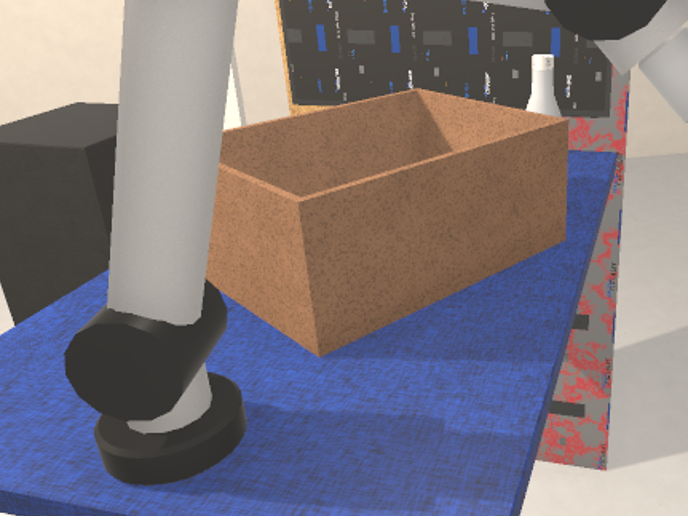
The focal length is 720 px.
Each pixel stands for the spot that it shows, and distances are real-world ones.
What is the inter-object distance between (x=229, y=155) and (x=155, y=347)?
1.448ft

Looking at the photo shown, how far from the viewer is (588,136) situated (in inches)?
53.76

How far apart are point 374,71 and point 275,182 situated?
429 mm

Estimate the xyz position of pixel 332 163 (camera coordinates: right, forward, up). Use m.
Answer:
(-0.013, 1.051, 0.136)

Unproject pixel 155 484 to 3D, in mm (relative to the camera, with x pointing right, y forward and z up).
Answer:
(-145, 612, -179)

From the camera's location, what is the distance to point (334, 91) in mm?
1382

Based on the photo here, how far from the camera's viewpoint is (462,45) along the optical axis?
1.24m

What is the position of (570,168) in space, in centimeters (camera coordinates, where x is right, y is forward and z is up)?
(40.0, 121.9, 16.0)

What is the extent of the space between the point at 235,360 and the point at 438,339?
0.684 feet

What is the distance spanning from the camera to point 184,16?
0.47 meters

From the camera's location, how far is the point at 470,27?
121.8 centimetres

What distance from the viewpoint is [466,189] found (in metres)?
0.81

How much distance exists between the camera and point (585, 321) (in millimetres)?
1539

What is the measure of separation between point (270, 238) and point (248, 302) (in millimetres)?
130

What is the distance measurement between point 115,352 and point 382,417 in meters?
0.23

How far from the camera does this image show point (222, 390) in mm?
662

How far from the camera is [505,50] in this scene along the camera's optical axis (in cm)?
120.7
